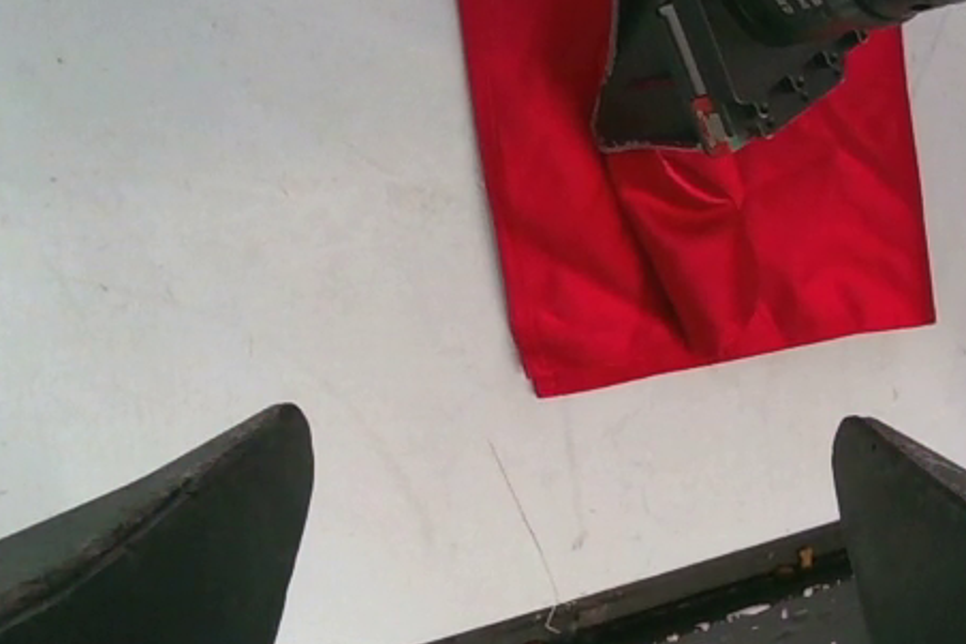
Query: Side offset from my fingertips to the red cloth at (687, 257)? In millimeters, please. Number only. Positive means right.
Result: 50
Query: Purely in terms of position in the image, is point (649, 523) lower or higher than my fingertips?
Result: lower
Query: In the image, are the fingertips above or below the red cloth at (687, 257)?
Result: below
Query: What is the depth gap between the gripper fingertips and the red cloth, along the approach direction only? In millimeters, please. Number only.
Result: 191
